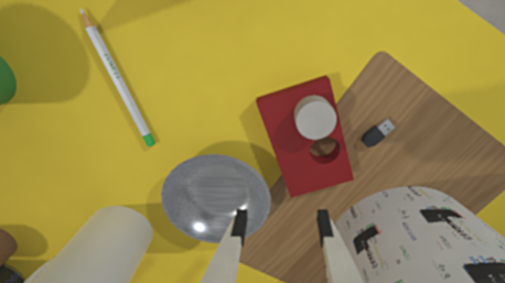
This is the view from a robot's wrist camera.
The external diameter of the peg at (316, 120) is 1.3 inches.
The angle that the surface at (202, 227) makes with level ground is 51°.
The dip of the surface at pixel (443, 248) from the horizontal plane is 87°.
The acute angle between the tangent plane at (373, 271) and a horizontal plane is 87°.
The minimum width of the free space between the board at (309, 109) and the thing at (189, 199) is 0.7 inches.
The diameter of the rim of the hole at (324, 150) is 1.1 inches.
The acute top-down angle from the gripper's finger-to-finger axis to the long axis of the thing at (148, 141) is 75°.
